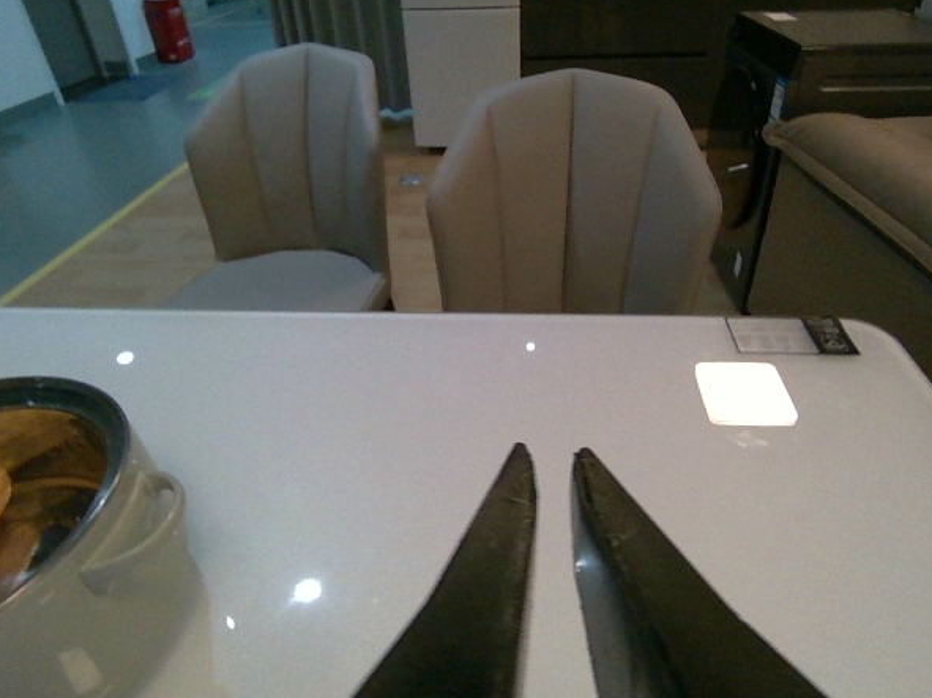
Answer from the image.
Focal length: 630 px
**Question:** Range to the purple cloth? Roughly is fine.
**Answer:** Purple cloth not found

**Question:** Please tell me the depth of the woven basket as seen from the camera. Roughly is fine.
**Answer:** Not in view

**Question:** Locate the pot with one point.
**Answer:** (89, 572)

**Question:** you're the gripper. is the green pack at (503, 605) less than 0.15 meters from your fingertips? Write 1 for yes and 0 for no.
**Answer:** No green pack in view

